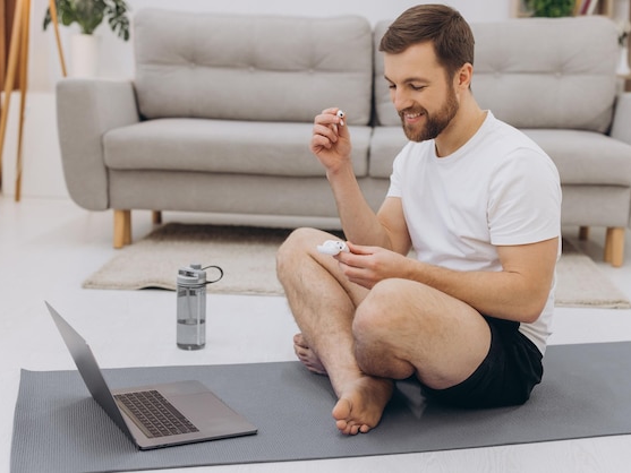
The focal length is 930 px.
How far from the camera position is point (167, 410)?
6.13 feet

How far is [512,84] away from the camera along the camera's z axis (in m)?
3.83

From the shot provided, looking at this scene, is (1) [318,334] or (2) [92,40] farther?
(2) [92,40]

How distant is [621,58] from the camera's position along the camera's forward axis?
194 inches

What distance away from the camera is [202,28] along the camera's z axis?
3958 millimetres

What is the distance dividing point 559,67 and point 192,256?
172cm

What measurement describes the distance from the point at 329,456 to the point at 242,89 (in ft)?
8.07

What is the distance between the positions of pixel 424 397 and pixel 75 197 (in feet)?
6.45

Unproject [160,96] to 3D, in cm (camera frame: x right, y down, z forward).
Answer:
(-65, -59, 392)

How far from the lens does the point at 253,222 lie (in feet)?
13.6

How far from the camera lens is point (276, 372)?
2.17 meters

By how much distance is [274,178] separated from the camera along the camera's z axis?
3.49 metres

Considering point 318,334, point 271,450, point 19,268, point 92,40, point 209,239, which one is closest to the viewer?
point 271,450

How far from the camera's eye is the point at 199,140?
3433mm

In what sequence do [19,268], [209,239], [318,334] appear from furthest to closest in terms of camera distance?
[209,239]
[19,268]
[318,334]

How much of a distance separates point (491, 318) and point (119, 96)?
2.32m

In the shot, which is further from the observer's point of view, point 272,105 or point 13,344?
point 272,105

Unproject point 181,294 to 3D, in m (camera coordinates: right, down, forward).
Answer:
(-0.33, 0.15, 2.33)

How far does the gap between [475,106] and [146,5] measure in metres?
3.49

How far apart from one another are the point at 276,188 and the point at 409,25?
5.76 ft

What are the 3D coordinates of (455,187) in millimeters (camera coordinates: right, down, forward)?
(283, -99, 1870)

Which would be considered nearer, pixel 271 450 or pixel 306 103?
pixel 271 450

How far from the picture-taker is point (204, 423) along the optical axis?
5.93 feet
